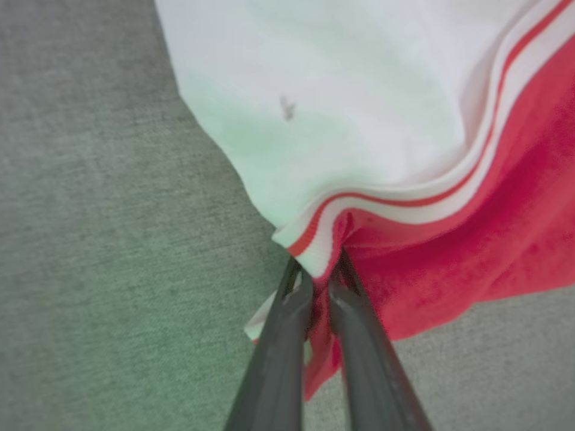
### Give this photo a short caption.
Gripper pinching red and white fabric

### Is point (97, 190) more distant from the camera than 40 millimetres? Format: JSON
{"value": true}

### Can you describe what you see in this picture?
A red and white piece of fabric with a striped edge lies on a grey-green textured surface, with dark gripper fingers at its gathered end.

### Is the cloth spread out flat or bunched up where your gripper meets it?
It is bunched up where my gripper meets it.

### Estimate depth: point (386, 254). (Unit: millimeters) Format: JSON
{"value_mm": 100}

### What's the depth to point (366, 163) (millimeters)? Format: JSON
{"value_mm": 91}

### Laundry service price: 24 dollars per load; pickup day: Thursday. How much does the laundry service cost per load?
The laundry service costs 24 dollars per load.

### What's the distance to the garment seen at (478, 209) from the camera position (millimeters)? Format: JSON
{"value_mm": 99}

